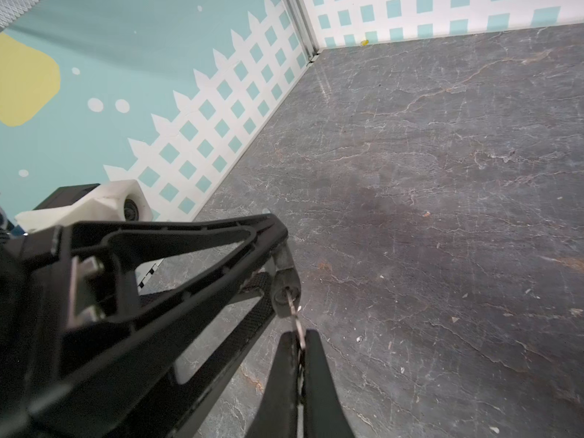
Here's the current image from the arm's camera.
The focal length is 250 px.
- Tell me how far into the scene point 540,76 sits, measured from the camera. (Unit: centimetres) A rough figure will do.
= 30
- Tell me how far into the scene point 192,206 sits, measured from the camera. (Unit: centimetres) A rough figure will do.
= 58
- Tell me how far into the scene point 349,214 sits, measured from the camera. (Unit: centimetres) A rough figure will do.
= 34
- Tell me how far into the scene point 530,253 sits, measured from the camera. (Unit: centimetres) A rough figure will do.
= 23
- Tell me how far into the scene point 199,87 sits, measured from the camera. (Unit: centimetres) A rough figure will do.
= 51
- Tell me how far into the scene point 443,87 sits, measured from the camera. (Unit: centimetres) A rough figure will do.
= 37
